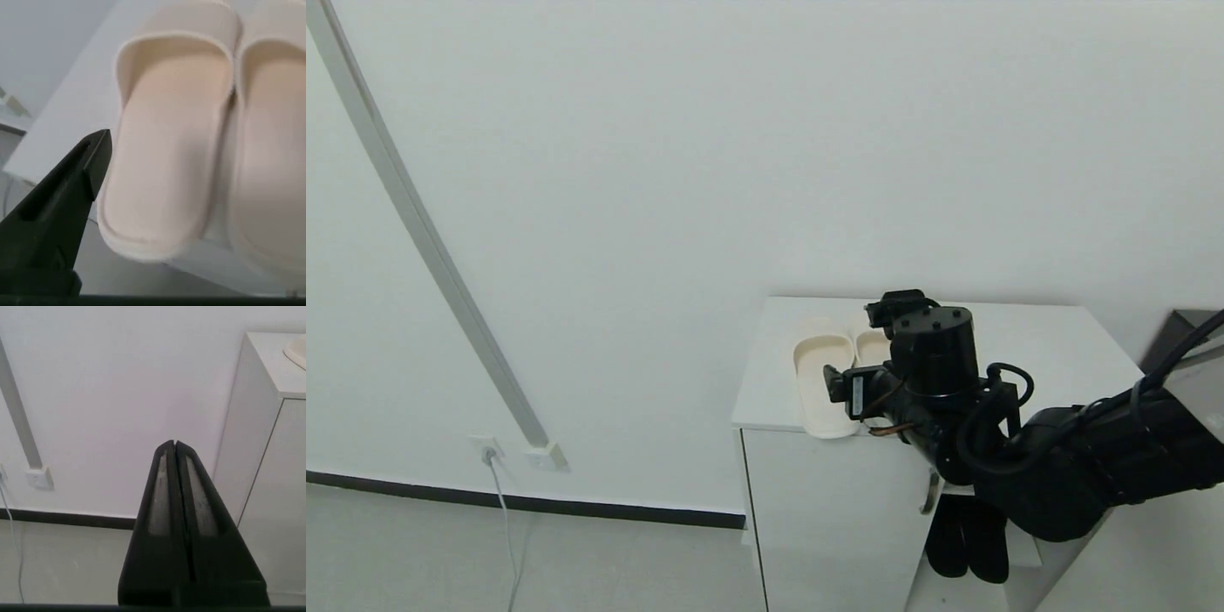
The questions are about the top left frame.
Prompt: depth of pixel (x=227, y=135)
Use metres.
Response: Roughly 0.208 metres.

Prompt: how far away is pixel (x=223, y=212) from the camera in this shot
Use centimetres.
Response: It's about 18.1 centimetres away.

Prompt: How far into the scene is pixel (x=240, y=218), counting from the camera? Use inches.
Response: I'd say 6.9 inches.

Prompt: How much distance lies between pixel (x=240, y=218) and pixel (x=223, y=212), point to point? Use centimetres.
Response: About 1.2 centimetres apart.

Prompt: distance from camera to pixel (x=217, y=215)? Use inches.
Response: Its depth is about 7.1 inches.

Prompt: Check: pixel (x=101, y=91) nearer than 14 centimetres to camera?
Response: No.

